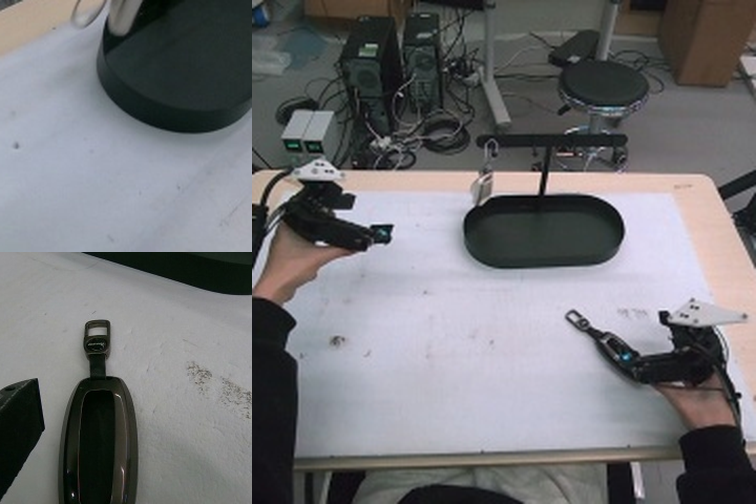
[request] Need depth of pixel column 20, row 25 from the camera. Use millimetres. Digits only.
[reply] 383
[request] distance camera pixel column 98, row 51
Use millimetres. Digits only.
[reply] 318
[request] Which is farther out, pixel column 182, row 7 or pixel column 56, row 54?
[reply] pixel column 182, row 7
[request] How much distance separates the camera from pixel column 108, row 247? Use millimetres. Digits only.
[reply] 227
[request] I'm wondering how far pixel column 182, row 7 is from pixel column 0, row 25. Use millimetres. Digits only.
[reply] 204
